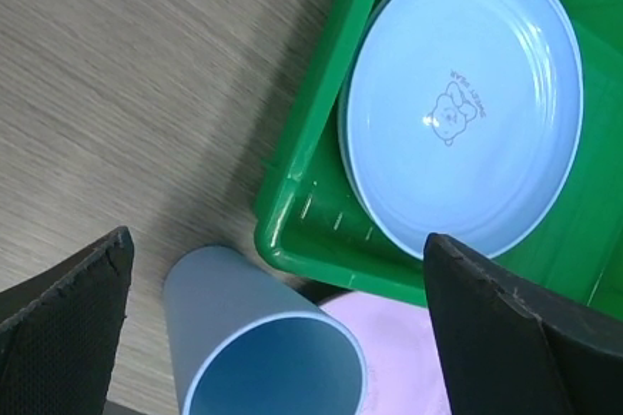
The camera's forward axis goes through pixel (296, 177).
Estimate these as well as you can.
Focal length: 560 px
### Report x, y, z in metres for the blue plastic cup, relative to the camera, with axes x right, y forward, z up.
(-0.015, 0.311, -0.107)

